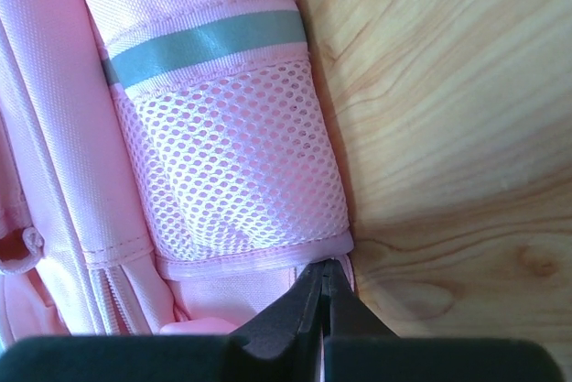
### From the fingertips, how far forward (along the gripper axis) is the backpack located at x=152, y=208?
I'd say 1.7 cm.

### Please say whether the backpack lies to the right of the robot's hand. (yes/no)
no

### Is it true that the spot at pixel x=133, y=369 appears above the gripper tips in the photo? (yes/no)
No.

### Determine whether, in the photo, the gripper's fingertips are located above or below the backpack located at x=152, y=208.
In the photo, the gripper's fingertips are below the backpack located at x=152, y=208.

